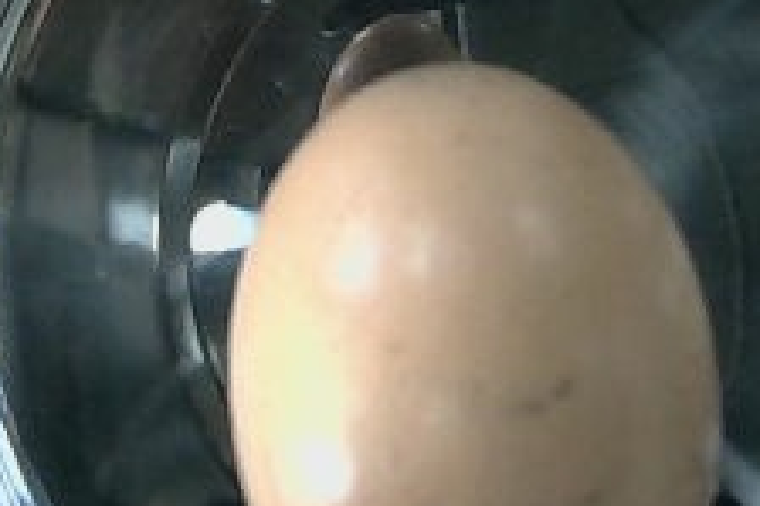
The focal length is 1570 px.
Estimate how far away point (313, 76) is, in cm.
25.4
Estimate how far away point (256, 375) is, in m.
0.138
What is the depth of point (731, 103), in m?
0.261
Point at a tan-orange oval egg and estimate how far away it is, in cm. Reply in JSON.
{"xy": [469, 358], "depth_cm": 13.1}
